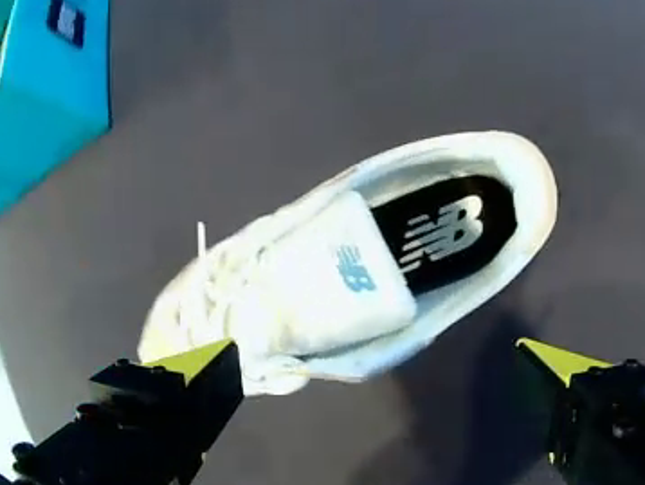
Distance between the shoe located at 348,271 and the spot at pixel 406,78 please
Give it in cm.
17.3 centimeters
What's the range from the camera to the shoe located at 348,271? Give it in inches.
6.4 inches
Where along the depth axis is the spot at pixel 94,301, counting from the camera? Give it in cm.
32.4 centimeters
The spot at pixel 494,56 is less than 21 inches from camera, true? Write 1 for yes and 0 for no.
1
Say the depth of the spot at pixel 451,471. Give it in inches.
9.7 inches
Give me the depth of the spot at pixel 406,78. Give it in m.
0.260 meters
